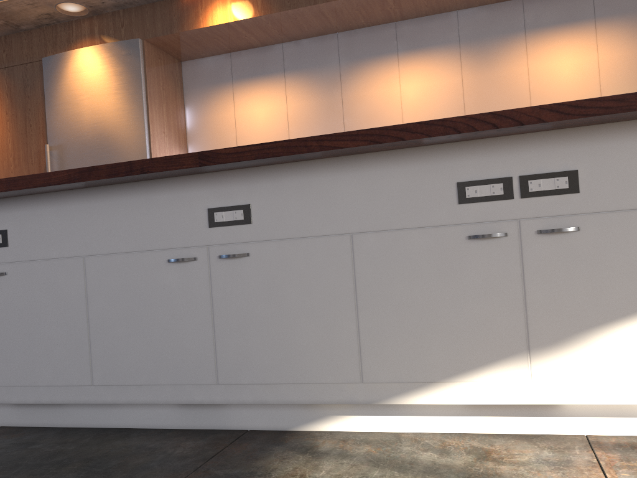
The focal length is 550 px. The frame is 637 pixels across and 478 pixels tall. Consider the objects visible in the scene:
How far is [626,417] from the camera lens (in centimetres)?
162

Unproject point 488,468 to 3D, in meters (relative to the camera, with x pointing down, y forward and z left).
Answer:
(0.57, 1.45, -0.39)

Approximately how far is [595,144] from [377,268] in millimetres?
735

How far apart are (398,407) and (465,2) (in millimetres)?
3430

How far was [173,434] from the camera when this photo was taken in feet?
6.43

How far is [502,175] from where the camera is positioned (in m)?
1.65

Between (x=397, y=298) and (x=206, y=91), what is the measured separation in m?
3.76

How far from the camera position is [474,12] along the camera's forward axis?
13.9ft

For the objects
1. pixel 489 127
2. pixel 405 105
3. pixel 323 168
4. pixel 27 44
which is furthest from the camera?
pixel 27 44

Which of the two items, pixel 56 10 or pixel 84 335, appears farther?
pixel 56 10

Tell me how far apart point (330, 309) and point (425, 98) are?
9.82ft

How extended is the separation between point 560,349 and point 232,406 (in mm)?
1118

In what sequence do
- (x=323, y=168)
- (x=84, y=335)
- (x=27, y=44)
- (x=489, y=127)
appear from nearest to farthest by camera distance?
(x=489, y=127)
(x=323, y=168)
(x=84, y=335)
(x=27, y=44)

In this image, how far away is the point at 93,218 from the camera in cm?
204

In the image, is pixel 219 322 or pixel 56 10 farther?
pixel 56 10

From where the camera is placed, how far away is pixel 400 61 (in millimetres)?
4405

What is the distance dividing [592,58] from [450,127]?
3074 millimetres

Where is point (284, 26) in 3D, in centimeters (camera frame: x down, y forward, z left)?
(-177, 435, 45)

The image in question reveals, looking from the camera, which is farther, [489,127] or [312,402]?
[312,402]

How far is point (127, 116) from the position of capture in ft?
14.4

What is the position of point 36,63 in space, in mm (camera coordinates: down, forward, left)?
(-1592, 4685, 2600)

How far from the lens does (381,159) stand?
1751 mm

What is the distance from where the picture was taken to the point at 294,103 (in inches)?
183
